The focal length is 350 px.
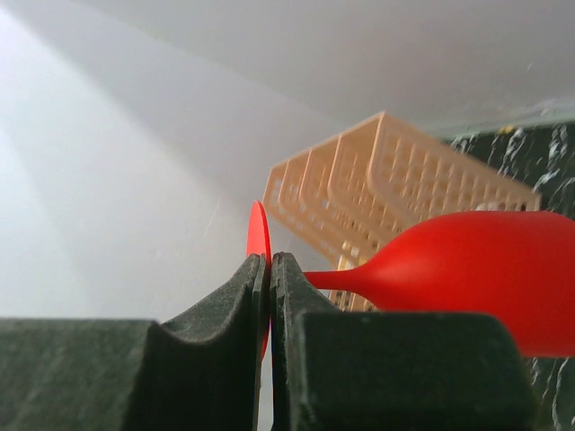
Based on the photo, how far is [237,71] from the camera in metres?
0.770

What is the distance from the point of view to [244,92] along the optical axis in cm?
78.5

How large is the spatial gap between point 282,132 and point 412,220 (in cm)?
51.2

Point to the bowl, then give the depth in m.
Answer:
(476, 270), 0.160 m

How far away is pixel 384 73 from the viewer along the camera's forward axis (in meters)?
0.581

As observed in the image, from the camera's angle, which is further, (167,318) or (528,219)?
(167,318)

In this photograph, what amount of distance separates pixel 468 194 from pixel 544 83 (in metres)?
0.199

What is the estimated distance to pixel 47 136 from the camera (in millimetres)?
668

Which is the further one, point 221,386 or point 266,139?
point 266,139

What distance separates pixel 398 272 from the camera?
177 millimetres

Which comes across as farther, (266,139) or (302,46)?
(266,139)

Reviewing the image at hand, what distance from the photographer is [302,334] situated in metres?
0.041

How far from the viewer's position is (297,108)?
83.1cm

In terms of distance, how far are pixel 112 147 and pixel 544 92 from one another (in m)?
0.742

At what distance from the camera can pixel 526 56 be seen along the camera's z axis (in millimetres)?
426

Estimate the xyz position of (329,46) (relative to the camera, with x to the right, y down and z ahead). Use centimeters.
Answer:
(6.5, -27.5, 55.9)

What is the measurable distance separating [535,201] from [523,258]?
38.5 centimetres

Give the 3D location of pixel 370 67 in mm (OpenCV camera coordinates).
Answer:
(135, -248, 577)
